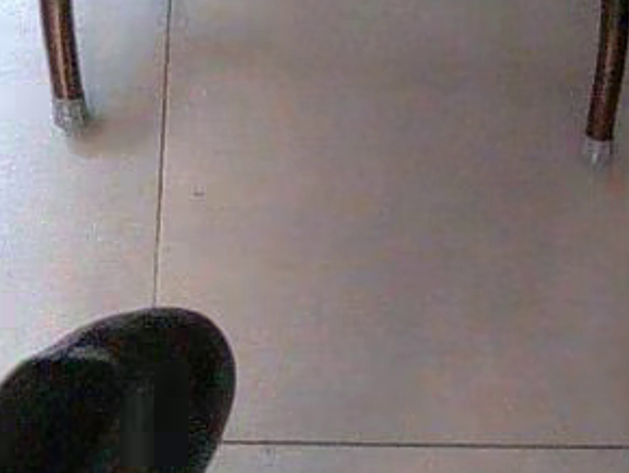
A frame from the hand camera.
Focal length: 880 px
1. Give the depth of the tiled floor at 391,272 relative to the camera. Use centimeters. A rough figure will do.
64 centimeters or so.
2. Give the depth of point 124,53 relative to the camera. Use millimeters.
Its depth is about 680 millimeters.
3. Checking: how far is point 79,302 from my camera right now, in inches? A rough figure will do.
26 inches or so.
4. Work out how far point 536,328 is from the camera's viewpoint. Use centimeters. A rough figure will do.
The depth is 64 centimeters.
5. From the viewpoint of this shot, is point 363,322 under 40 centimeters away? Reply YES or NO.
NO
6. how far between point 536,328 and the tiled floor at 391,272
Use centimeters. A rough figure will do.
Roughly 12 centimeters in a straight line.
